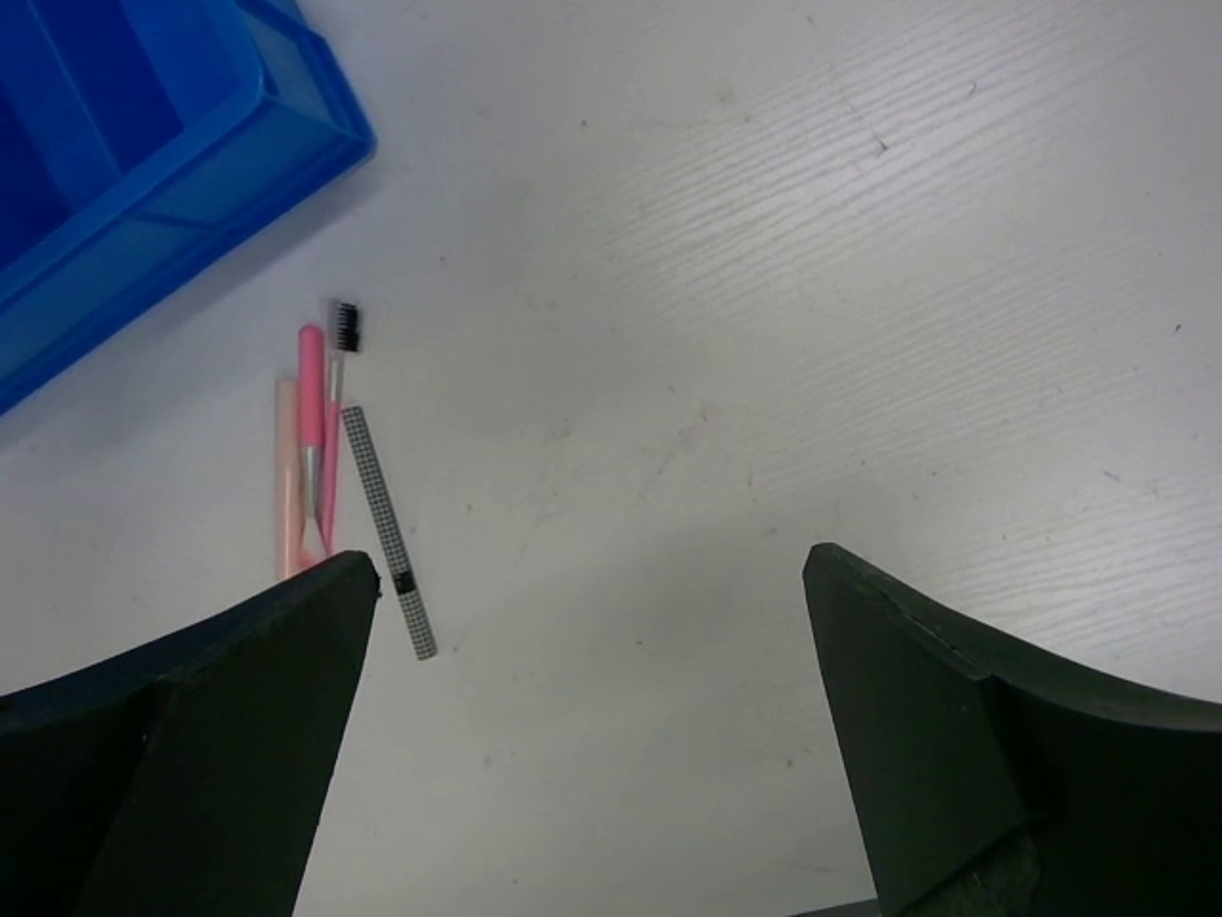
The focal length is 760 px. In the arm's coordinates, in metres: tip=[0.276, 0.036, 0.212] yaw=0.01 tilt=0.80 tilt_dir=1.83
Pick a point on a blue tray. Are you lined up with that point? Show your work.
Blue tray: pixel (142, 94)
Spot straight below the gripper: (711, 461)
Gap right in the picture ≈ -0.256 m
Gap up in the picture ≈ 0.171 m
Picture right, in the arm's axes = (cos(yaw), sin(yaw)) = (cos(0.01), sin(0.01)) = (1.000, 0.010)
Picture up, in the arm's axes = (-sin(yaw), cos(yaw)) = (-0.010, 1.000)
Move = gap right × picture right + gap up × picture up = -0.256 × (1.000, 0.010) + 0.171 × (-0.010, 1.000) = (-0.258, 0.168) m
New position = tip + move = (0.276, 0.036) + (-0.258, 0.168) = (0.018, 0.204) m
Length of the move = √((-0.258)² + 0.168²) = 0.308 m
Lined up (within 0.02 m)? 0.308 ≥ 0.02, so no
